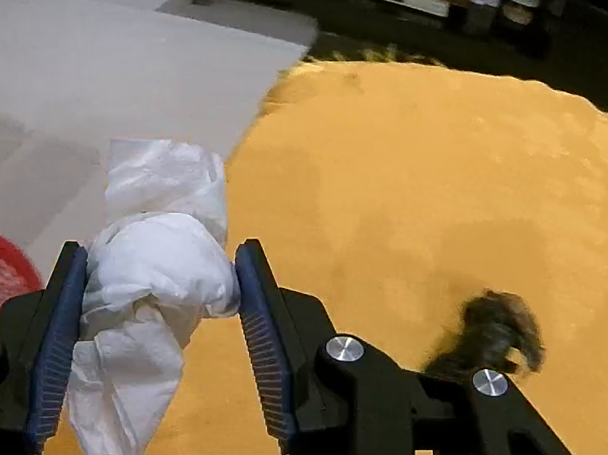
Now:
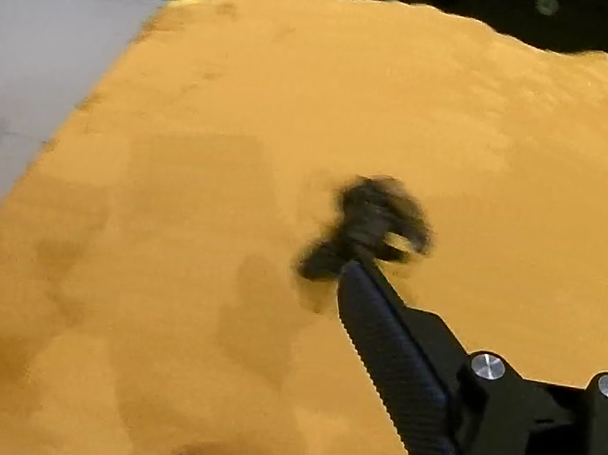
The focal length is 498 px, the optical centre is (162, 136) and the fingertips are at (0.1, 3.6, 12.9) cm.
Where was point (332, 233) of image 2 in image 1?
[456, 342]
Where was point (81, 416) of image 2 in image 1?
out of view
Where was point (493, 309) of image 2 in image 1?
[583, 418]
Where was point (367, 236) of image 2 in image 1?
[492, 354]
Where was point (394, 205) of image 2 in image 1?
[516, 323]
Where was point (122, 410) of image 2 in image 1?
out of view
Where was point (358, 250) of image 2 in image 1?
[480, 365]
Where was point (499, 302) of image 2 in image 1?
[588, 411]
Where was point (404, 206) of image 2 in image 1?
[524, 323]
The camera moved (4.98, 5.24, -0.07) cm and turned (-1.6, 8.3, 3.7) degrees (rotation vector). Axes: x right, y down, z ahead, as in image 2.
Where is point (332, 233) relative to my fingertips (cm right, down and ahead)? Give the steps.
Same point in image 1: (456, 342)
Lens distortion: too large to triangulate
Depth ≈ 27.3 cm
Right of the camera ≈ 9.9 cm
Down from the camera ≈ 5.6 cm
From the fingertips = (right, down, depth) − fingertips = (9.9, 5.6, 27.3) − (0.1, 3.6, 12.9) = (9.8, 2.0, 14.4) cm
Between the fingers? no
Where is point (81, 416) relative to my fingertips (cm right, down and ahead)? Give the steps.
Same point in image 1: out of view, so can't triangulate
Depth ≈ 21.8 cm
Right of the camera ≈ -4.1 cm
Down from the camera ≈ 14.0 cm
From the fingertips = (right, down, depth) − fingertips = (-4.1, 14.0, 21.8) − (0.1, 3.6, 12.9) = (-4.2, 10.4, 8.9) cm
Between the fingers? no
